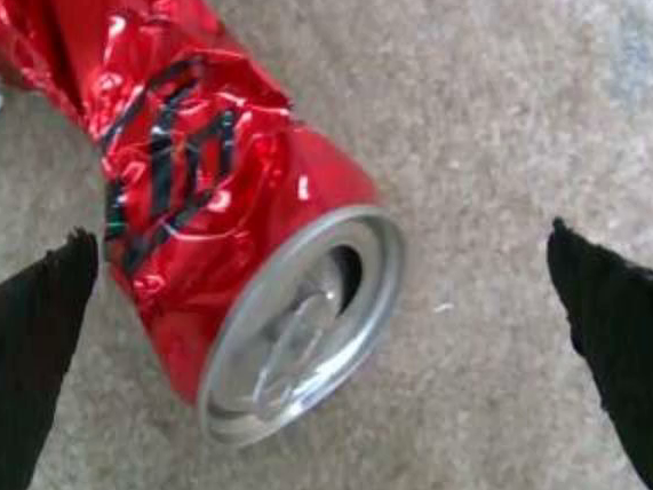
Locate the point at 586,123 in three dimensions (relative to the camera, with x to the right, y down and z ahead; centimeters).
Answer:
(7.9, -2.8, 17.8)

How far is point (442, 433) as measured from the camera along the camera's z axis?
15.4 cm

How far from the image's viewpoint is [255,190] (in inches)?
4.64

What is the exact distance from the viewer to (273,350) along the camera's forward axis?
13.0cm

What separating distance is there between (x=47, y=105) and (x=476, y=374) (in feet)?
0.440

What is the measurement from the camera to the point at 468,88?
17.7 cm

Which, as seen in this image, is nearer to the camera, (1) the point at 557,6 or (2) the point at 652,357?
(2) the point at 652,357

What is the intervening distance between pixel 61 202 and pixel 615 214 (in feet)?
0.530

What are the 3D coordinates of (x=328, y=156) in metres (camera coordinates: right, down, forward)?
(0.000, -0.015, 0.126)

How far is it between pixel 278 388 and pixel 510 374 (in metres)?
0.067

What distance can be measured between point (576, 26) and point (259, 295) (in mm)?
128

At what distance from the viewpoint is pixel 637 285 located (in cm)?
10.1

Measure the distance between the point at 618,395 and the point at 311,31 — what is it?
0.369 ft

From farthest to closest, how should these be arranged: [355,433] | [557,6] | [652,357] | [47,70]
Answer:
1. [557,6]
2. [355,433]
3. [47,70]
4. [652,357]

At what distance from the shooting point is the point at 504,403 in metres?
0.159

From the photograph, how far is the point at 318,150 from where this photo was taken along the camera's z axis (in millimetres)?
126

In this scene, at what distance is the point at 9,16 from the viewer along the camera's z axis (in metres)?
0.119

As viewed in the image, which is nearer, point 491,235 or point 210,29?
point 210,29

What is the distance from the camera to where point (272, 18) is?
171mm

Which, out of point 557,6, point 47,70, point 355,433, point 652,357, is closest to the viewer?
point 652,357

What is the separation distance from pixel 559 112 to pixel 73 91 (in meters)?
0.140

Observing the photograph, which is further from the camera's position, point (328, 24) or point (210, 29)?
point (328, 24)

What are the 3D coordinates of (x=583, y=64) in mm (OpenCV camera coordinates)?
(79, -42, 181)
